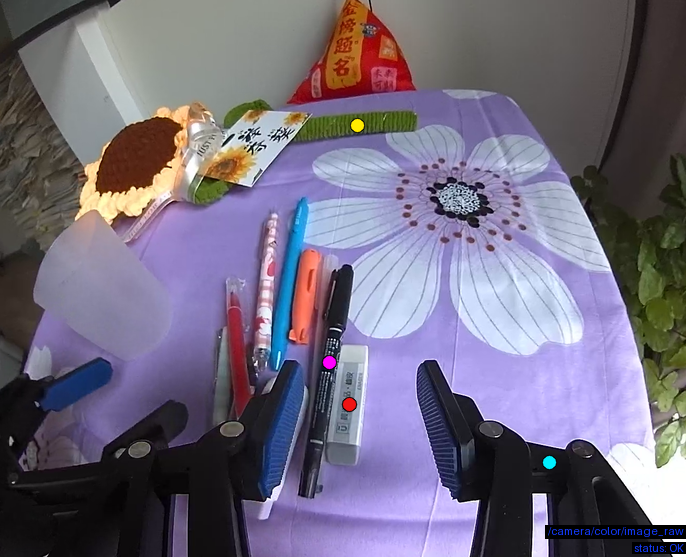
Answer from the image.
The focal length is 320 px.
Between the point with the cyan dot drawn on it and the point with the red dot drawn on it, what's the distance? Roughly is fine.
11 centimetres

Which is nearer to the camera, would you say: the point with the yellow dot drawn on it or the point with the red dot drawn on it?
the point with the red dot drawn on it

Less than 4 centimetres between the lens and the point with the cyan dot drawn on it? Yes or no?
no

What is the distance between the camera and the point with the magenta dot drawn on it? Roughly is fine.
16 centimetres

